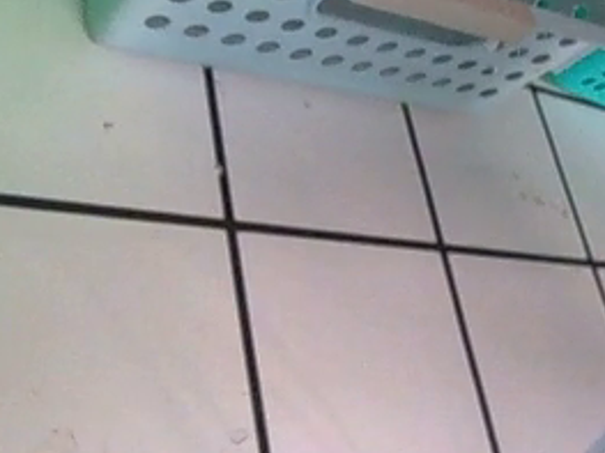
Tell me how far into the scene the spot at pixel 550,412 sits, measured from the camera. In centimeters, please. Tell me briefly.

Maybe 36.4 cm.

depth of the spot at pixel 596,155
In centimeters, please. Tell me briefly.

Close to 47.5 cm.

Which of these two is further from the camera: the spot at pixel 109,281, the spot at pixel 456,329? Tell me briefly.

Farther: the spot at pixel 456,329

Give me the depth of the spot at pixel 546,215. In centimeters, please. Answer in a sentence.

The depth is 42.3 cm.

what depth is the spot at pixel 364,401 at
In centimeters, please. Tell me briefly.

Close to 31.2 cm.

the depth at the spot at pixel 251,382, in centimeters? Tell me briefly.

Somewhere near 29.0 cm.

